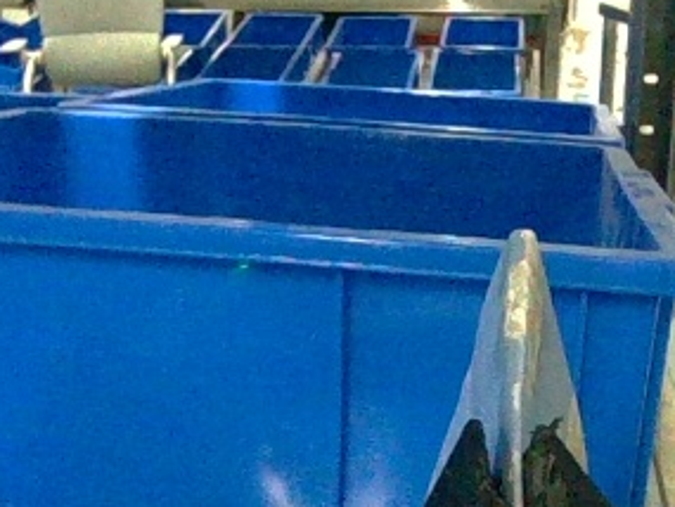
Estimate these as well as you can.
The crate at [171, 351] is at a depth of forty-two centimetres.
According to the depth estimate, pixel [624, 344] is thirty-eight centimetres from the camera.
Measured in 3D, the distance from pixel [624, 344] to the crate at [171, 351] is nineteen centimetres.
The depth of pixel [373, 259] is thirty-eight centimetres.
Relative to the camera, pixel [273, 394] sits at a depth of forty-one centimetres.
